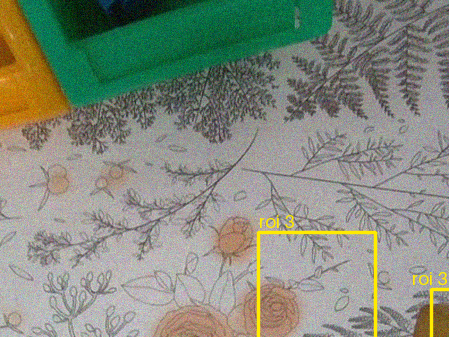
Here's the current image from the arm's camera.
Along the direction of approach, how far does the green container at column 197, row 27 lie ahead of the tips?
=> about 0.121 metres
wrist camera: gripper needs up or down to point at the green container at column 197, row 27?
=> up
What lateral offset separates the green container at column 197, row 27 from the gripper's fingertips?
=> 0.003 metres to the right
